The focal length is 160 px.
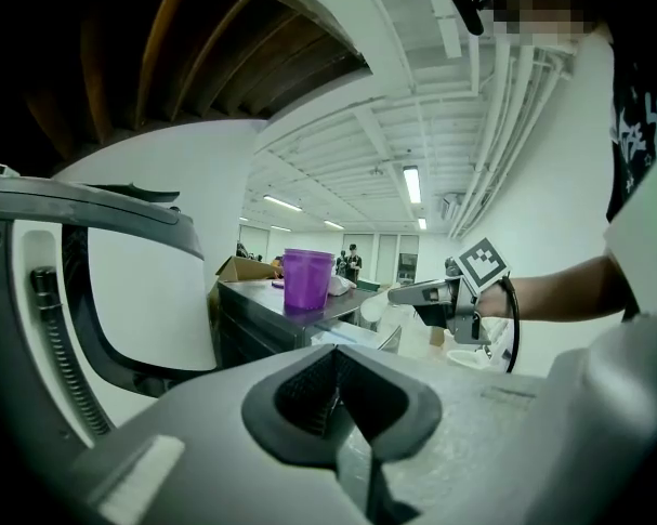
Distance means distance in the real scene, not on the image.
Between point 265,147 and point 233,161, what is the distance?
27.20 inches

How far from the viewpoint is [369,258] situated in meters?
4.936

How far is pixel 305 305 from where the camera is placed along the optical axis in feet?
1.521

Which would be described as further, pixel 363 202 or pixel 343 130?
pixel 363 202

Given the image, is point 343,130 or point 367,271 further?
point 367,271

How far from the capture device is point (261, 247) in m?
5.036

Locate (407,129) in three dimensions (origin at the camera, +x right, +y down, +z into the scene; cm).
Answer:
(92.5, -158.1, 149.8)

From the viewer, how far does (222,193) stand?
1.399 metres

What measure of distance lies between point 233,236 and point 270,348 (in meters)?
1.569

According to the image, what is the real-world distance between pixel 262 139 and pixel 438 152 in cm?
231.3

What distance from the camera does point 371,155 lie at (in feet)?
7.167

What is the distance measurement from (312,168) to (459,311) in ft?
10.560

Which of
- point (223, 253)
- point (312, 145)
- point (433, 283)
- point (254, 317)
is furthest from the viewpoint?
point (312, 145)

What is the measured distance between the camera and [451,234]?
3.820m

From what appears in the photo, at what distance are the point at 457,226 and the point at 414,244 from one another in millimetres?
1294

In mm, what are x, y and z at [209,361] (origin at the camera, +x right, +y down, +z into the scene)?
(-292, 241, 314)

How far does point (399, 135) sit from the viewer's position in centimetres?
164.0

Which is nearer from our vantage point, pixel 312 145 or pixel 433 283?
pixel 433 283

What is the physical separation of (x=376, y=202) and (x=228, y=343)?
163.65 inches

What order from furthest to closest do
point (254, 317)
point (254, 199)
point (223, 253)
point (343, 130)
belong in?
point (254, 199)
point (343, 130)
point (223, 253)
point (254, 317)

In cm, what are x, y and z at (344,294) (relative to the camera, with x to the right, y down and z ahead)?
(7.2, 14.6, 72.0)

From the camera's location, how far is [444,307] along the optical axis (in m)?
0.227

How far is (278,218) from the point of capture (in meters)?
4.773
